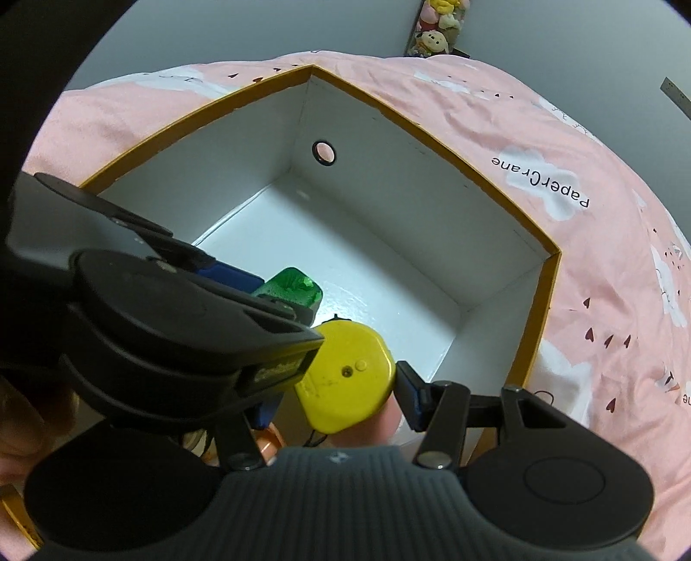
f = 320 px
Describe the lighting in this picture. Fairly soft, with a bright reflection inside the box
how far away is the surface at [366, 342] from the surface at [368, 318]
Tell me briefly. Looks like 10.9 cm.
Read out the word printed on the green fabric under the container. The fabric is pink rather than green, and the words printed on it read "PaperCrane".
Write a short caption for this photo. A black gripper holds a rounded yellow object over an open white box with a gold-coloured rim.
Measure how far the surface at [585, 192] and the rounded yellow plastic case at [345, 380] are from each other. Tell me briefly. Best guess: 49.2 cm.
